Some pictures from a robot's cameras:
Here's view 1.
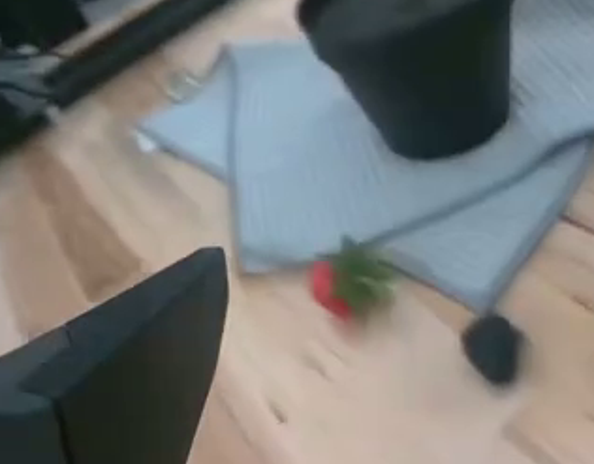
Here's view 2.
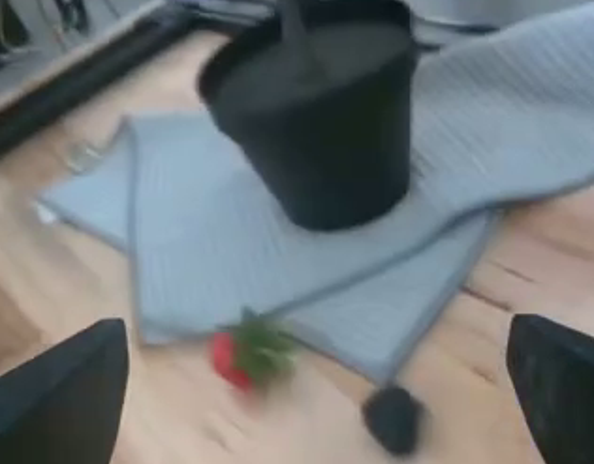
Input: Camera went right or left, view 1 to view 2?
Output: Right.
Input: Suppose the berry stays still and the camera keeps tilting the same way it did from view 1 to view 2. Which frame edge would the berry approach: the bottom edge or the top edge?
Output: The bottom edge.
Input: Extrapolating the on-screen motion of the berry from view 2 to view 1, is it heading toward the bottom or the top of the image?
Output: The top.
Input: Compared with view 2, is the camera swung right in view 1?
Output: No.
